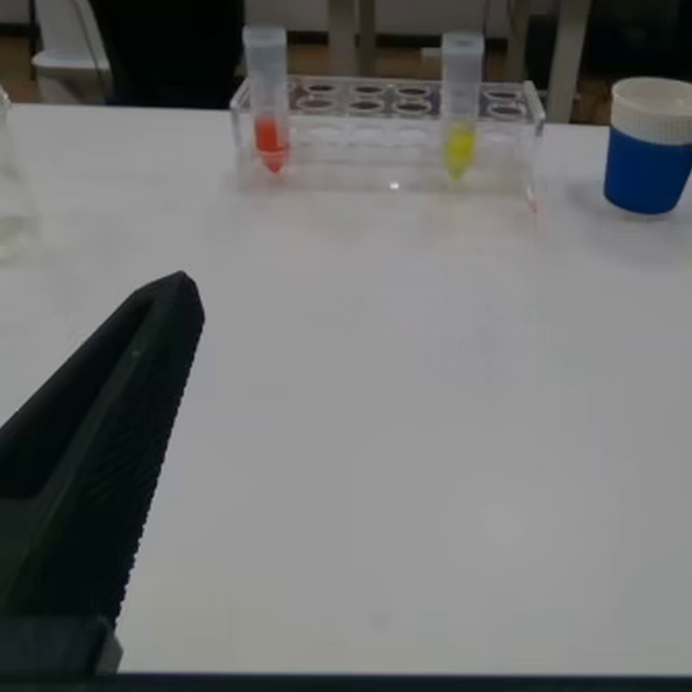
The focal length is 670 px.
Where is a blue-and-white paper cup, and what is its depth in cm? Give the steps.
Position in the image: (651, 174)
Endpoints: (657, 212), (667, 79)
Apparent size = √((667 − 657)² + (212 − 79)²) = 133 px
Actual size ≈ 10.4 cm
Depth = focal length × actual size / apparent size = 670 × 10.4 / 133 = 52.4 cm
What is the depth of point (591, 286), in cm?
46.3
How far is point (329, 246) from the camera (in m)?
0.493
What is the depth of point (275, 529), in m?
0.306
